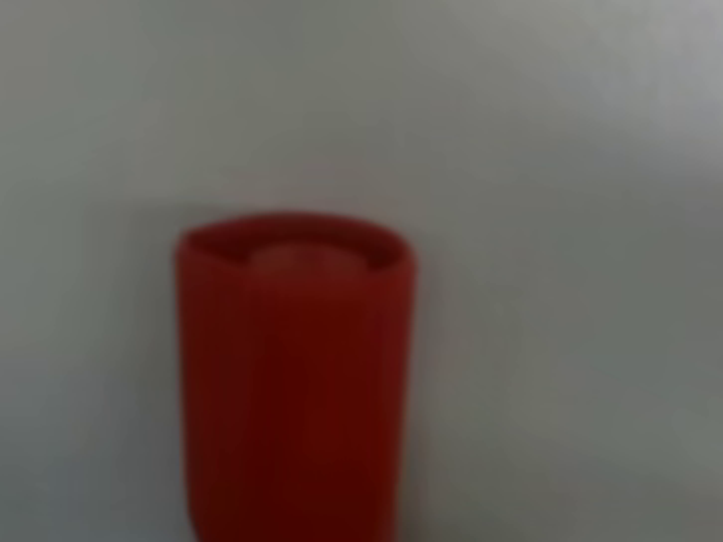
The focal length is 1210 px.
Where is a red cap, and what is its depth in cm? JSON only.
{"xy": [295, 301], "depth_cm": 8.1}
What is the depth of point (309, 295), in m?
0.081
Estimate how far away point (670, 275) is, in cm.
9.8
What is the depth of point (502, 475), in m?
0.106
